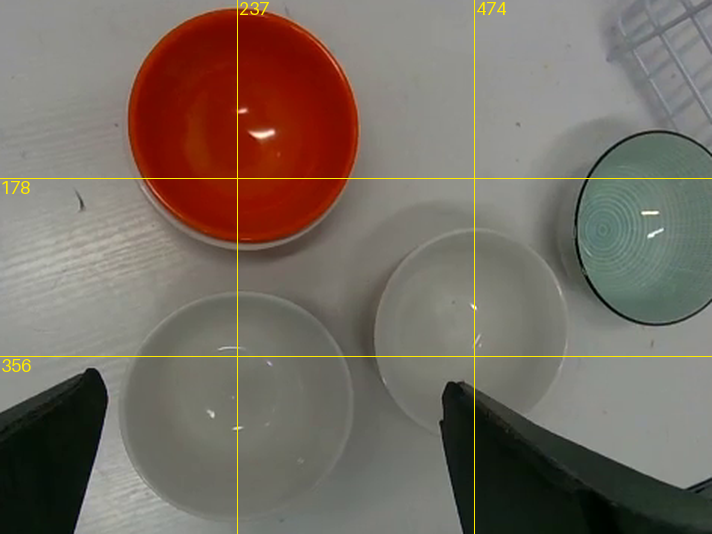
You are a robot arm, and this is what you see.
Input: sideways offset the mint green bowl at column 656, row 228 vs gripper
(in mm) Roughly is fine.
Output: right by 243
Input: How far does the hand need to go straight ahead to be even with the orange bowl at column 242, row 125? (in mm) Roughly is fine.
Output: 198
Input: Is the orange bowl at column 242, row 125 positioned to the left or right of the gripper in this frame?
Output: left
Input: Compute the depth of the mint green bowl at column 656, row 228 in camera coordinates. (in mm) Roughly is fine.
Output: 388
